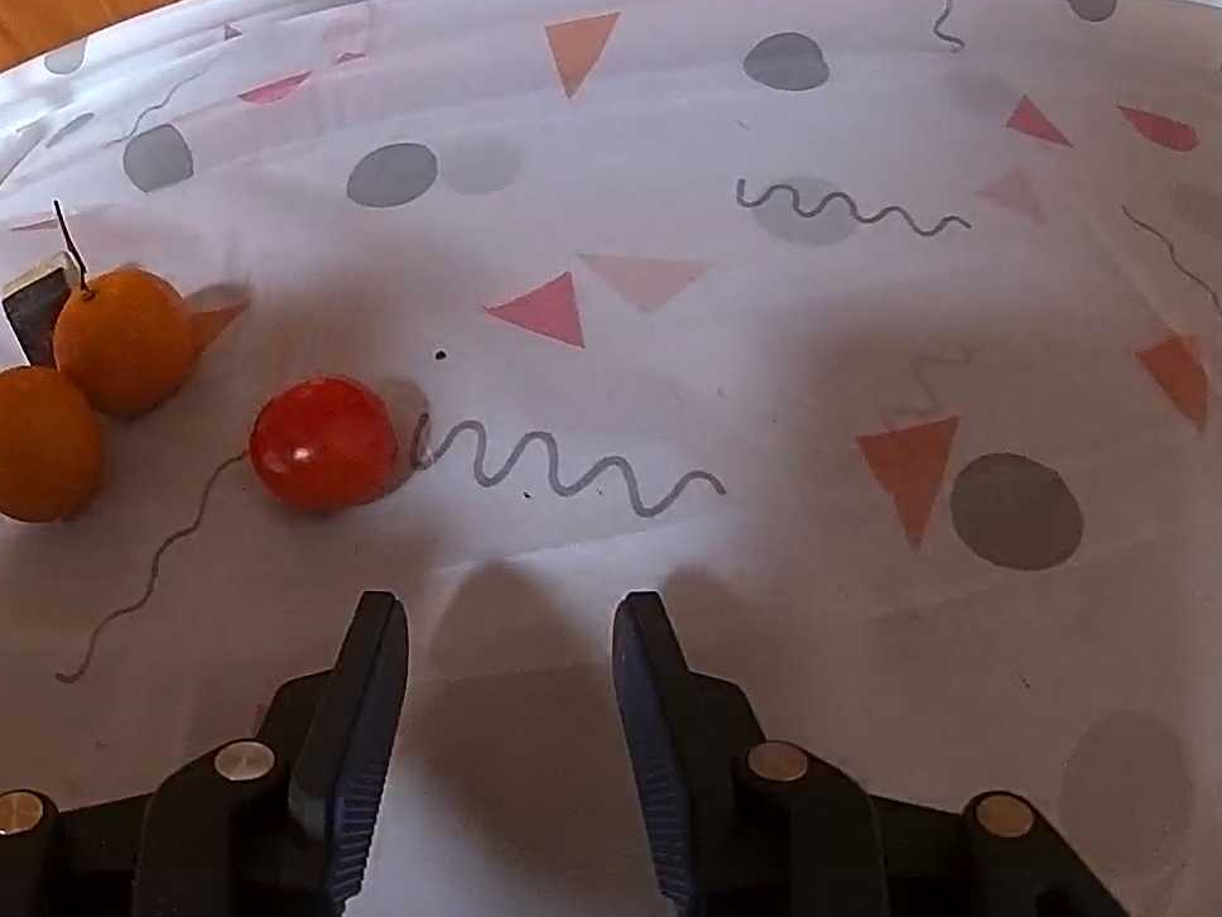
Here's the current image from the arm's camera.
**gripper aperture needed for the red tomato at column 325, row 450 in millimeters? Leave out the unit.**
31

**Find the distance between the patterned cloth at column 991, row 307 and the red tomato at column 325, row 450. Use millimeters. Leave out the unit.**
161

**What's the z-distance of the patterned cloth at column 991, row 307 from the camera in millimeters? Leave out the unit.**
165

